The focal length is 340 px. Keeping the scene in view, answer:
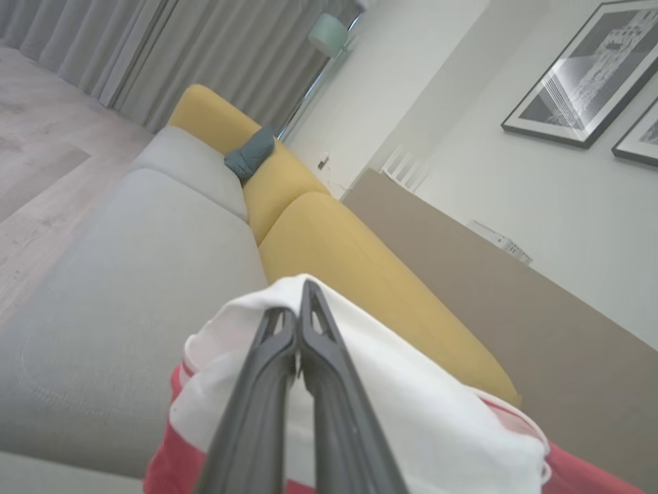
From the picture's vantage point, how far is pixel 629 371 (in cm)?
65.5

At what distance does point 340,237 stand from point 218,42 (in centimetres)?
282.7

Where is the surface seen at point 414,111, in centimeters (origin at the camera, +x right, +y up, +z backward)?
(42.7, 68.4, -176.4)

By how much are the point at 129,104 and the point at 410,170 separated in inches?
105.22

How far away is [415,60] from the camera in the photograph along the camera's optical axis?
1.965 metres

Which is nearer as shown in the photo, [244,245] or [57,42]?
[244,245]

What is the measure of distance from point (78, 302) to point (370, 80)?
229.0 cm

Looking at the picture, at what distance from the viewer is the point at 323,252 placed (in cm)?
108.1

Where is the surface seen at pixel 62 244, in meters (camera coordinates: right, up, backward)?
(-0.951, 0.011, -1.095)

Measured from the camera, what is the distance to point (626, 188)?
1085mm

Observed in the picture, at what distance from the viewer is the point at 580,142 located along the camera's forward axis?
4.097ft

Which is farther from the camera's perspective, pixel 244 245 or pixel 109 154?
pixel 109 154

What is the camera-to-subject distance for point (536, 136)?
56.17 inches

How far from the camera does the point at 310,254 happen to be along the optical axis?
3.726ft

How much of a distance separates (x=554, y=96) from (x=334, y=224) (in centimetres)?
105.7

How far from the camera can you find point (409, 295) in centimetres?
80.0

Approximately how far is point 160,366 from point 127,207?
1.867ft

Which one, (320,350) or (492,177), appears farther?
(492,177)

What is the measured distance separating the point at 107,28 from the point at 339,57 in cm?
201.8

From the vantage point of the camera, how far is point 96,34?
2.635 meters

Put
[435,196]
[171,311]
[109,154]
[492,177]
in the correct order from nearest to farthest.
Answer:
[171,311] → [492,177] → [435,196] → [109,154]

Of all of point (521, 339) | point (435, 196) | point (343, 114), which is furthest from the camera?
point (343, 114)

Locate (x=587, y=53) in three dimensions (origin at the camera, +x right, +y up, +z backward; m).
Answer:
(1.019, 0.762, -1.397)
